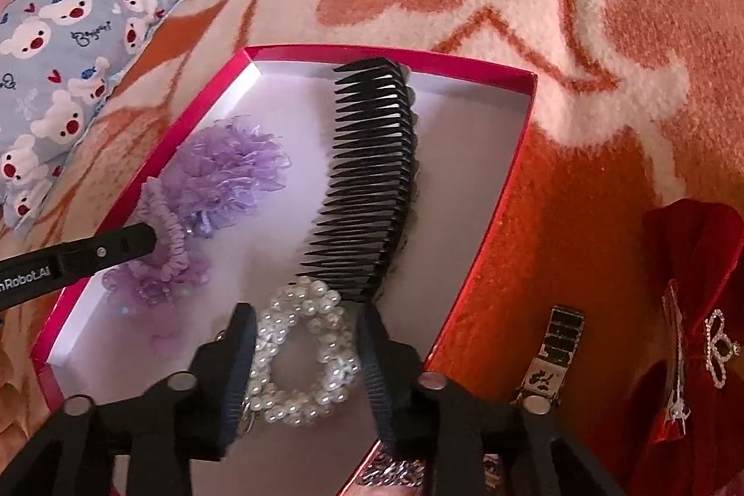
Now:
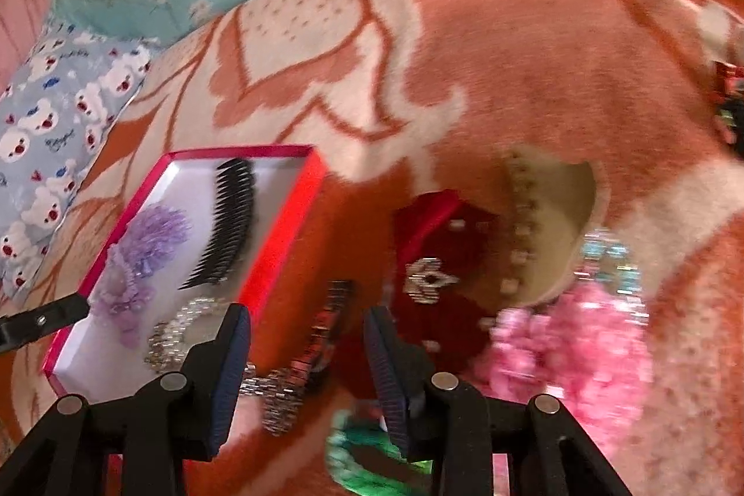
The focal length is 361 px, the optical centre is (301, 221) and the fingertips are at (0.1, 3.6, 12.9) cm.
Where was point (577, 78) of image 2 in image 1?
out of view
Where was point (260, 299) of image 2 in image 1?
[450, 319]
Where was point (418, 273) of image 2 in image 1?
[711, 336]
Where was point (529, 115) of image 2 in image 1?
out of view
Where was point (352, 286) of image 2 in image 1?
[582, 321]
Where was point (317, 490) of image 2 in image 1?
out of view
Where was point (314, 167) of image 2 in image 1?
[529, 106]
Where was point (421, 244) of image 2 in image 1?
[720, 291]
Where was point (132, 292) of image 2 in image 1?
[178, 266]
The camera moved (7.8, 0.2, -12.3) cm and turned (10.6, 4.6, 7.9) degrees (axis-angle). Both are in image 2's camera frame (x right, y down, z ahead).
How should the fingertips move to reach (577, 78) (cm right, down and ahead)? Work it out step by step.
In image 1: out of view, so can't triangulate
Estimated depth: about 19.5 cm
Right of the camera: about 20.7 cm
Down from the camera: about -10.7 cm
From the fingertips = (right, down, depth) - fingertips = (20.7, -10.7, 19.5) - (0.1, 3.6, 12.9) = (20.6, -14.3, 6.6) cm
Would closing now pinch that exact spot? no
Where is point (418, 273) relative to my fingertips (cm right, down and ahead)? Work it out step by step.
In image 1: (711, 336)
Lens distortion: too large to triangulate
Estimated depth: about 18.2 cm
Right of the camera: about 6.1 cm
Down from the camera: about 2.8 cm
From the fingertips = (right, down, depth) - fingertips = (6.1, 2.8, 18.2) - (0.1, 3.6, 12.9) = (6.0, -0.8, 5.3) cm
Would closing now pinch that exact spot? no
